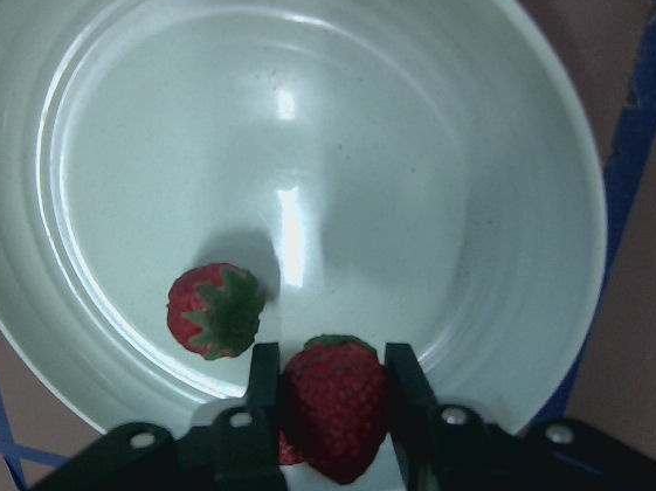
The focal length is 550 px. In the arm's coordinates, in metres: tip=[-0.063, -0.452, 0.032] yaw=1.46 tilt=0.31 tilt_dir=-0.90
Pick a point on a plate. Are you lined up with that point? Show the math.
Plate: at (367, 137)
Going straight down, the gripper lands at: (334, 377)
Error right in the picture ≈ 0.005 m
Error up in the picture ≈ 0.065 m
Picture right, in the arm's axes = (cos(yaw), sin(yaw)) = (cos(1.46), sin(1.46)) = (0.111, 0.994)
Picture up, in the arm's axes = (-sin(yaw), cos(yaw)) = (-0.994, 0.111)
Move = error right * picture right + error up * picture up = 0.005 * (0.111, 0.994) + 0.065 * (-0.994, 0.111) = (-0.064, 0.012) m
New position = tip + move = (-0.063, -0.452) + (-0.064, 0.012) = (-0.127, -0.440) m
Length of the move = sqrt((-0.064)^2 + 0.012^2) = 0.065 m
Lined up (within 0.02 m)? 0.065 >= 0.02, so no
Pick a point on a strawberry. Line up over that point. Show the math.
Strawberry: at (216, 301)
Going straight down, the gripper lands at: (334, 377)
Error right in the picture ≈ -0.037 m
Error up in the picture ≈ 0.018 m
Picture right, in the arm's axes = (cos(yaw), sin(yaw)) = (cos(1.46), sin(1.46)) = (0.111, 0.994)
Picture up, in the arm's axes = (-sin(yaw), cos(yaw)) = (-0.994, 0.111)
Move = error right * picture right + error up * picture up = -0.037 * (0.111, 0.994) + 0.018 * (-0.994, 0.111) = (-0.022, -0.035) m
New position = tip + move = (-0.063, -0.452) + (-0.022, -0.035) = (-0.085, -0.487) m
Length of the move = sqrt((-0.022)^2 + (-0.035)^2) = 0.041 m
Lined up before the move (within 0.02 m)? 0.041 >= 0.02, so no
